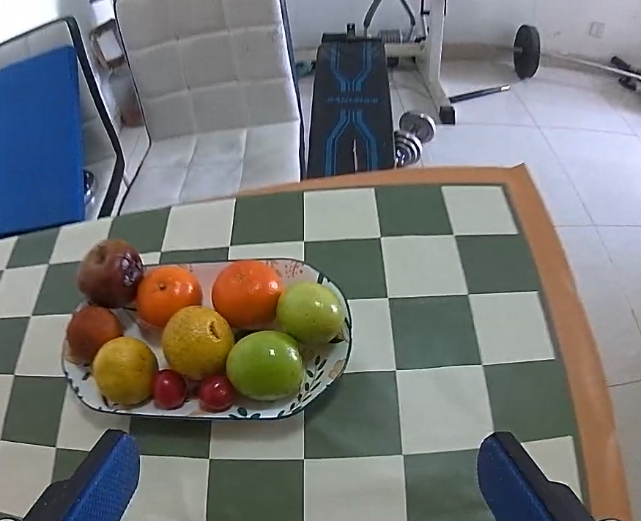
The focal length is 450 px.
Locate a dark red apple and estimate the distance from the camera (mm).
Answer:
[110,272], 381 mm

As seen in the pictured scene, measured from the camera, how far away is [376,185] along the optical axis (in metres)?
0.528

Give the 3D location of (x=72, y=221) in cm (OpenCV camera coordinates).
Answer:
(-57.3, -10.3, 94.1)

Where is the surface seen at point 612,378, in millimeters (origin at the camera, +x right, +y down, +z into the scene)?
(859, 318, 1088)

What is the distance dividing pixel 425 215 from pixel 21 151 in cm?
95.7

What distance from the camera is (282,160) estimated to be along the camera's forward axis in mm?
1035

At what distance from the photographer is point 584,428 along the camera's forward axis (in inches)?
13.18

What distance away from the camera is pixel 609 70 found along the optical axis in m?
2.119

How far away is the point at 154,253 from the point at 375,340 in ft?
0.872

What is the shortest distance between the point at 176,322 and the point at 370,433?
18.4 cm

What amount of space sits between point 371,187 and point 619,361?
3.572 feet

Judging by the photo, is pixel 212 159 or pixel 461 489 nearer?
pixel 461 489

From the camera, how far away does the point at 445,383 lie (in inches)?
14.78

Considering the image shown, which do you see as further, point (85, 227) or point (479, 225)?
point (85, 227)

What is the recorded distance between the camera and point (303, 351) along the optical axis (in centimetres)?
39.4

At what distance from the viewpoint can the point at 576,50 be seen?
2.084 m

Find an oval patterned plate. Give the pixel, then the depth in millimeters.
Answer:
(329,374), 364 millimeters

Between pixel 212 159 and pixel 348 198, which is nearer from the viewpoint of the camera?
pixel 348 198

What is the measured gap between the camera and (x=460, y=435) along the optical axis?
13.60 inches
